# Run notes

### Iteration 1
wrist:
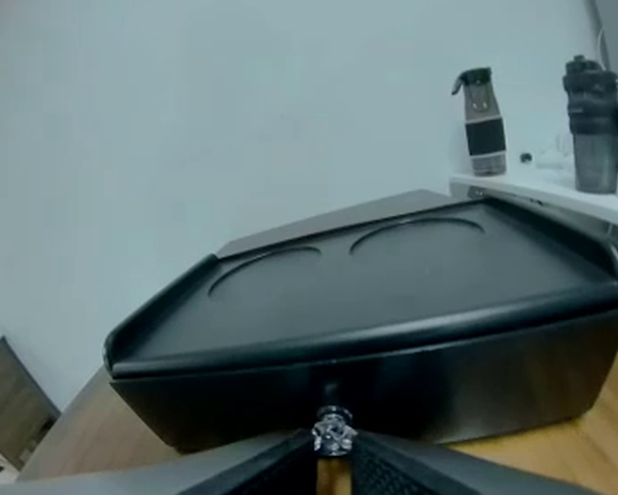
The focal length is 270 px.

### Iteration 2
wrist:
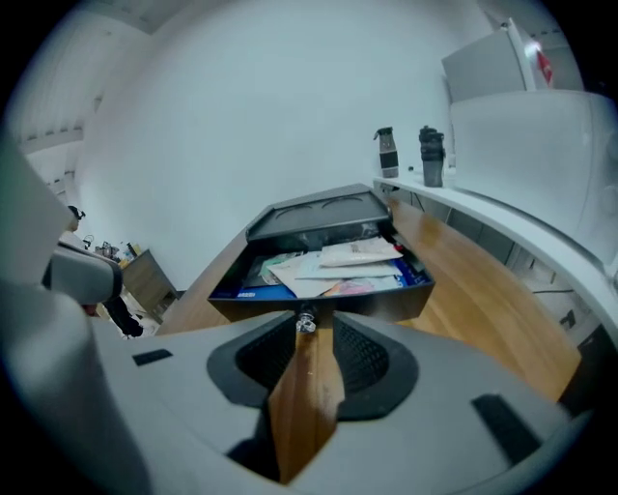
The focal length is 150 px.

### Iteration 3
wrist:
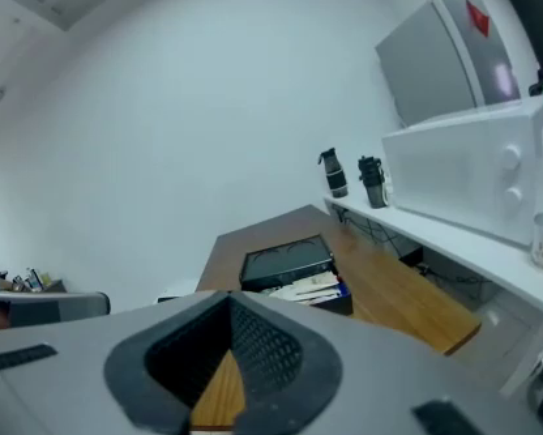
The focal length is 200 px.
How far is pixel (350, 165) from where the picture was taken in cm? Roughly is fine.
approximately 115 cm
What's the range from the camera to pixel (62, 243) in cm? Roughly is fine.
approximately 105 cm
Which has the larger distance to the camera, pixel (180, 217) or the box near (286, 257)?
pixel (180, 217)
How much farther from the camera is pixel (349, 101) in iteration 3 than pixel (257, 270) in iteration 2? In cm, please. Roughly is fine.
82 cm
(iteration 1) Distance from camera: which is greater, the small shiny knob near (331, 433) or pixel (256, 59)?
pixel (256, 59)
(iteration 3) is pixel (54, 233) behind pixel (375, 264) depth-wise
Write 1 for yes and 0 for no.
1
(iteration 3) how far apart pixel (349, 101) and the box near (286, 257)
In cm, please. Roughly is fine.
approximately 102 cm
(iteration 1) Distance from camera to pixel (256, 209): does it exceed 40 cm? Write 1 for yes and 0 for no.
1
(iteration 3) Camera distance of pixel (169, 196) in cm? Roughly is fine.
approximately 107 cm
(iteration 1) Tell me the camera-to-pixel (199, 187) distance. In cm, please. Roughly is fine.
approximately 78 cm
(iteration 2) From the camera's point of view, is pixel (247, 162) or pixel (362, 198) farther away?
pixel (247, 162)
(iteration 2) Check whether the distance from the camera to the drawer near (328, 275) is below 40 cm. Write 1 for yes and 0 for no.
1
